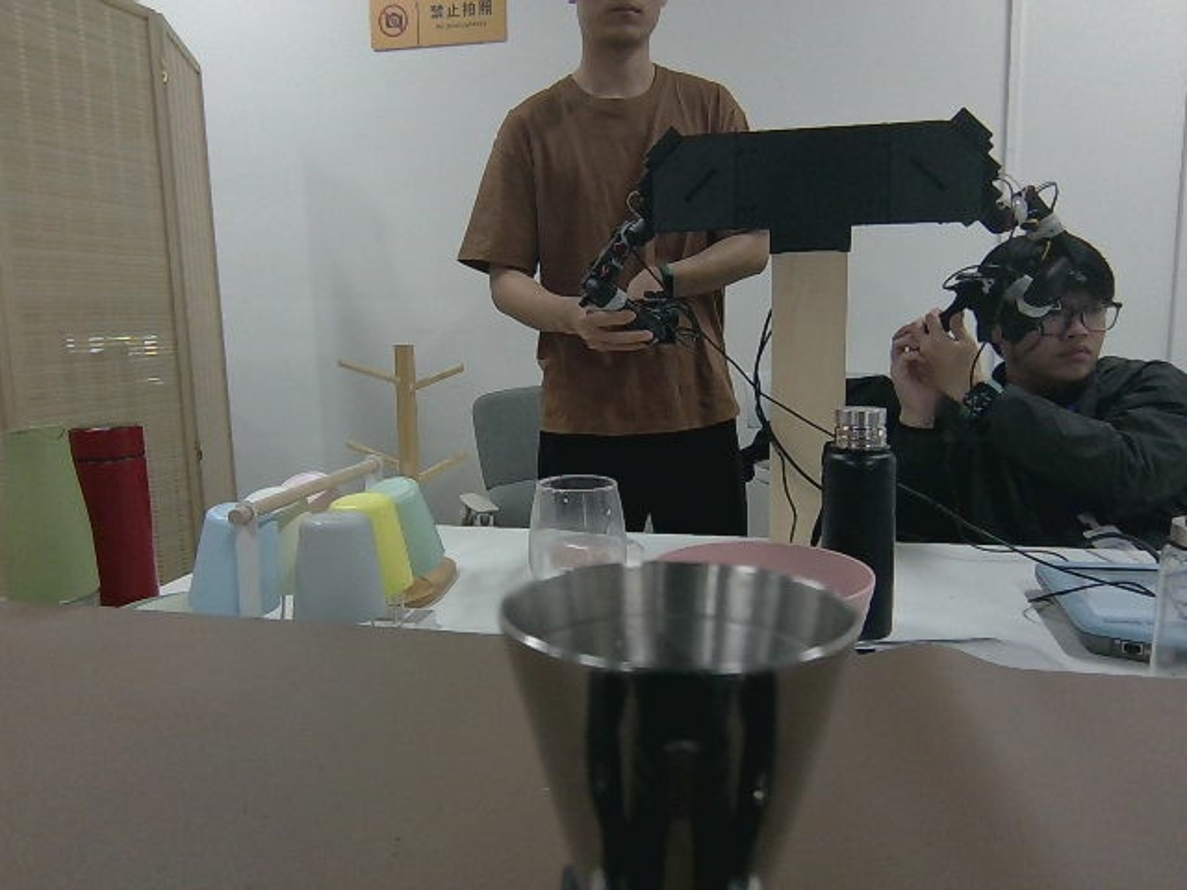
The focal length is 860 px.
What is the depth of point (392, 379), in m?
1.072
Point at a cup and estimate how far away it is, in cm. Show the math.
Location: (579, 529)
Edge pixels: (530, 531), (621, 513)
Size in the image = √((621 − 530)² + (531 − 513)²) = 93 px
True size ≈ 7.0 cm
Depth = focal length × true size / size in the image = 860 × 7.0 / 93 = 64.7 cm
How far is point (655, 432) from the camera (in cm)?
154.6
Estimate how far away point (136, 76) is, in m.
1.730
